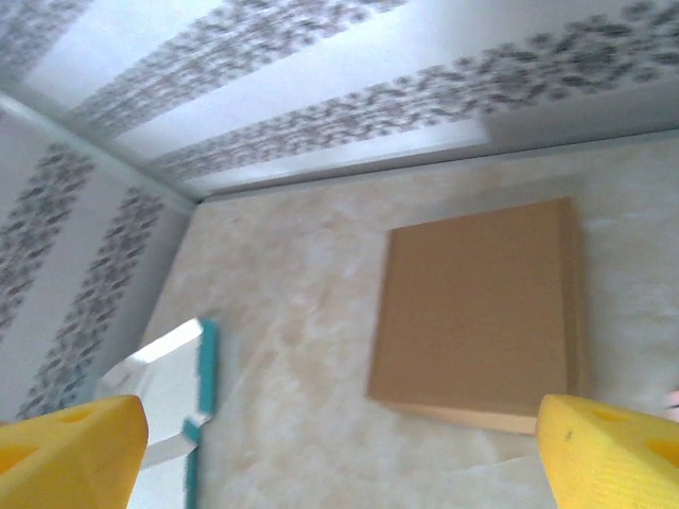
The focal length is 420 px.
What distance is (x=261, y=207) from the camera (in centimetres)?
63.6

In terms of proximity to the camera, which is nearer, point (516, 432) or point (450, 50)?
point (516, 432)

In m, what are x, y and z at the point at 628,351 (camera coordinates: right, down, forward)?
(0.195, 0.063, 0.279)

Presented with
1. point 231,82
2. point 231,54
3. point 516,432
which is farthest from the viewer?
point 231,82

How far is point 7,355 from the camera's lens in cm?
61.5

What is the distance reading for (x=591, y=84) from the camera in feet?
1.069

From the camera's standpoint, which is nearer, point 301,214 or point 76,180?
point 301,214

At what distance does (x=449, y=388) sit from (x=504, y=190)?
199mm

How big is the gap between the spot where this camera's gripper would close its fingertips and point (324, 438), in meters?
0.335

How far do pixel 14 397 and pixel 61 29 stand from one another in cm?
52.2

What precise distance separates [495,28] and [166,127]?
47.2 cm

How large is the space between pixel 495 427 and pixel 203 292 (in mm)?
472

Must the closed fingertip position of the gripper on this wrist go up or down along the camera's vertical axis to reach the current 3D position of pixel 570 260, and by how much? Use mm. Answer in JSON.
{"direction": "up", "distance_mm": 34}

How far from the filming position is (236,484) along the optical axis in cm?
44.4

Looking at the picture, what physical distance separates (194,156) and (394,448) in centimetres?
52.3

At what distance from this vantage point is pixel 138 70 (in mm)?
490

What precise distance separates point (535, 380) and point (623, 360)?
72 millimetres

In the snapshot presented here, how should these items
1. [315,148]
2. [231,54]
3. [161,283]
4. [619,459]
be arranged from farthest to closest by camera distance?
1. [161,283]
2. [315,148]
3. [231,54]
4. [619,459]

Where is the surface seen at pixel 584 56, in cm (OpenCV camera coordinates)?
(18.1, -15.0, 30.6)

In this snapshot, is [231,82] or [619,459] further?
[231,82]

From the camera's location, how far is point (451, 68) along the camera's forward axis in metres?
0.354

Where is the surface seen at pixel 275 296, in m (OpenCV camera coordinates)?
(-0.082, 0.047, 0.530)

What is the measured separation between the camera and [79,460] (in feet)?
0.233

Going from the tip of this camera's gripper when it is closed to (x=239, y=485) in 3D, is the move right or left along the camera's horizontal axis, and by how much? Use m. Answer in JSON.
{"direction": "left", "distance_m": 0.107}

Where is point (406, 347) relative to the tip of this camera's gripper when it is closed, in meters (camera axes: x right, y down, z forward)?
(0.052, 0.033, 0.232)

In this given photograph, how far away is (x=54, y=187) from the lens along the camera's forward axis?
2.154ft

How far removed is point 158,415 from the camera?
58.0cm
